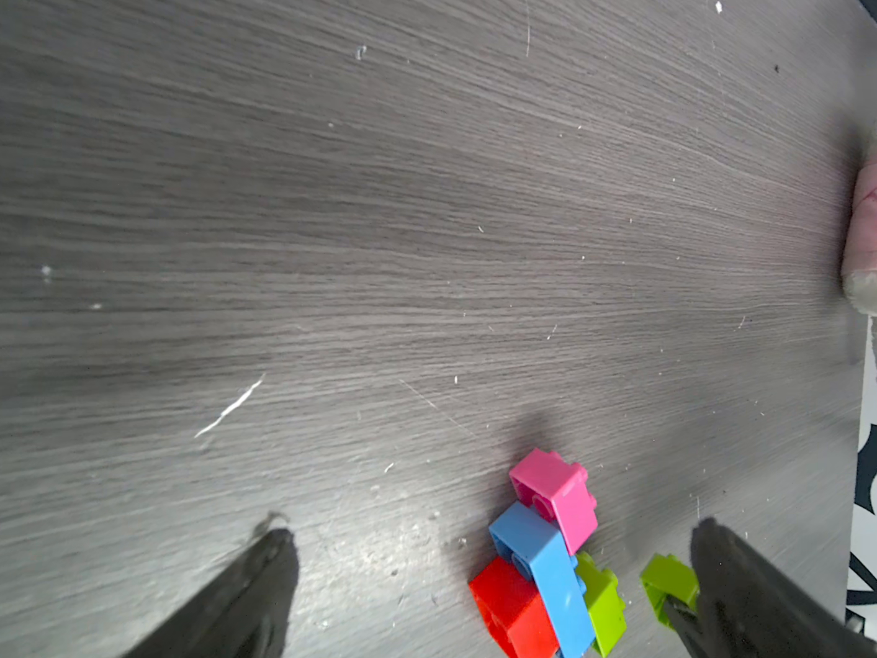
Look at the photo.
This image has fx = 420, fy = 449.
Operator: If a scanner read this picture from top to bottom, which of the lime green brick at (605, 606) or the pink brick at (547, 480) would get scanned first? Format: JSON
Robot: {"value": "the pink brick"}
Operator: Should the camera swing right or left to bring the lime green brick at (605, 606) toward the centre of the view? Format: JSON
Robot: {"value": "right"}
